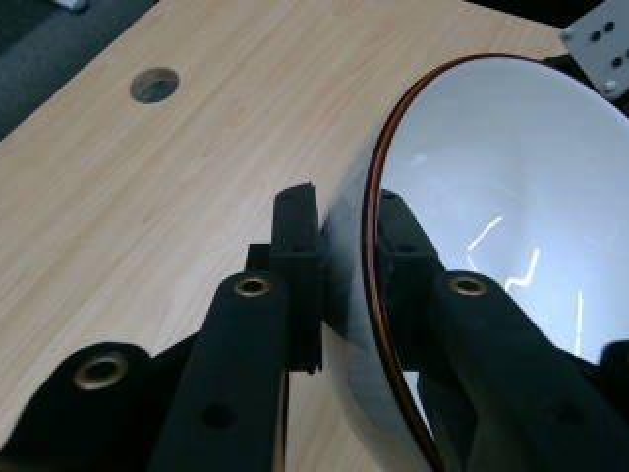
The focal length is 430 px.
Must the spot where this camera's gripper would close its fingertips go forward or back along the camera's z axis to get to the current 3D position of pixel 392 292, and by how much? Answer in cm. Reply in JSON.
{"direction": "back", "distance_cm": 2.2}

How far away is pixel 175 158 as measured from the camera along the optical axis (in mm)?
375

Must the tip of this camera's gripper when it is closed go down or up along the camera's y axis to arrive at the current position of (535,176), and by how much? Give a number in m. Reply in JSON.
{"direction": "up", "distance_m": 0.020}

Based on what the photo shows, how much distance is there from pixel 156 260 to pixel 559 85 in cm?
28.5

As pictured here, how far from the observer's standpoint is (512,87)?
0.15 m

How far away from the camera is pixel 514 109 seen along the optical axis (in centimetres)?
16.2

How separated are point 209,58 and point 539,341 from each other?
0.44 m

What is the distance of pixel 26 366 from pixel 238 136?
24.2 cm

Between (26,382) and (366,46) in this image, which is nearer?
(26,382)

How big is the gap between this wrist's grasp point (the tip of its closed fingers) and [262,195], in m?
0.25

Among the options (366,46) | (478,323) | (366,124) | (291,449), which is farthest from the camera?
(366,46)

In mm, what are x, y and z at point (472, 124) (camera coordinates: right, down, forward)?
(60, -42, 163)

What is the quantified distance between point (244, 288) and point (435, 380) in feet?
0.13

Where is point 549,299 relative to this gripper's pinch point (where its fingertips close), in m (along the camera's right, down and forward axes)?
(0.095, 0.031, 0.072)

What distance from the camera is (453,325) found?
0.07 meters

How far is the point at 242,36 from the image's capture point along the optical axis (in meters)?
0.44

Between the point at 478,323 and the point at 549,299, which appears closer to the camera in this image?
the point at 478,323

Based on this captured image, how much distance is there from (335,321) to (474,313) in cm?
3.5

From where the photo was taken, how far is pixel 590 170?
17.1 cm

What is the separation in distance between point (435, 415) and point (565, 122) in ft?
0.46

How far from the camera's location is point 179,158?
14.76 inches

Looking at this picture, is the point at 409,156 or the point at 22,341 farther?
the point at 22,341

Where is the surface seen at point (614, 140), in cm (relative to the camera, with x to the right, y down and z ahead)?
(11.6, -3.7, 16.5)

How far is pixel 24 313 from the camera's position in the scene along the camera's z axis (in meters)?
0.32

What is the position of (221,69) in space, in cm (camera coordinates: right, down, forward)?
(-9.3, -16.5, 42.2)

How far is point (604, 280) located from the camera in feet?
0.57

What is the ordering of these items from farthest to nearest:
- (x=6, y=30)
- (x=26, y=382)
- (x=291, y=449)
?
(x=6, y=30) → (x=26, y=382) → (x=291, y=449)
